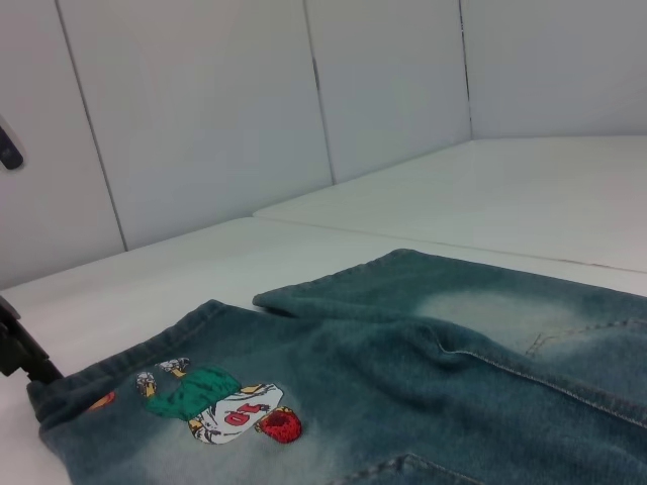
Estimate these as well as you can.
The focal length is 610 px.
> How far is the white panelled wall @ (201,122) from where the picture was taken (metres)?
approx. 0.953 meters
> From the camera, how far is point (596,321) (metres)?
approx. 0.429 meters
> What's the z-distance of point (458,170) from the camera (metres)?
approx. 1.053 meters
